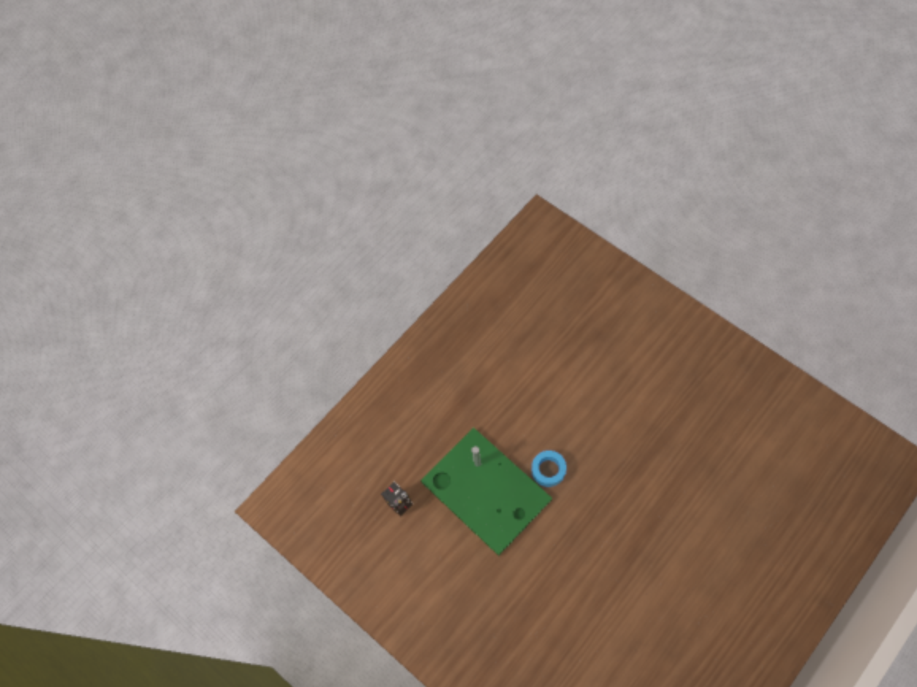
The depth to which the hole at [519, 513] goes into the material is 9 millimeters.
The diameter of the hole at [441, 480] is 27 millimeters.
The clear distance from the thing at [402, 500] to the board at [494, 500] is 31 millimeters.
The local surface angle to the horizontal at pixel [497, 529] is 0°.
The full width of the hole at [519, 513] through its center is 18 millimeters.
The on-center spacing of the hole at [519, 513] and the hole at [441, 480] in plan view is 124 millimeters.
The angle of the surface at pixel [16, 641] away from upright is 0°.
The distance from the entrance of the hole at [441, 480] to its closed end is 10 millimeters.
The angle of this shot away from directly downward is 26°.
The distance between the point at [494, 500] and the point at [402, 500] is 137 millimeters.
